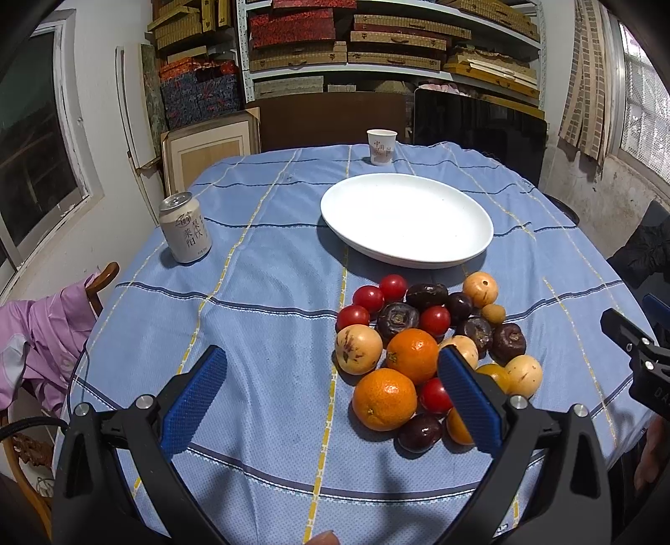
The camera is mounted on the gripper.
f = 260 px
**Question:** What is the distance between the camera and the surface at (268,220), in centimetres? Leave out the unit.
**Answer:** 40.3

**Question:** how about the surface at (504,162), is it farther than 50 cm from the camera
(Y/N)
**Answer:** Y

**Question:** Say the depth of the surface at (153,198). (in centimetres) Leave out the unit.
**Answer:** 128.4

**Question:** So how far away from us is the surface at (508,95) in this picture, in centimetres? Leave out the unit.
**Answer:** 103.5

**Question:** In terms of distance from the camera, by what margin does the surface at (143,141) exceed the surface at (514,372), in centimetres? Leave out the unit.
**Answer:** 90.2

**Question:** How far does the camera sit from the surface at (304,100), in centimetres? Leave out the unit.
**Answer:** 117.1

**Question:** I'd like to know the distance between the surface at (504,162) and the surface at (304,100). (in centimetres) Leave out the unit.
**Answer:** 127.4

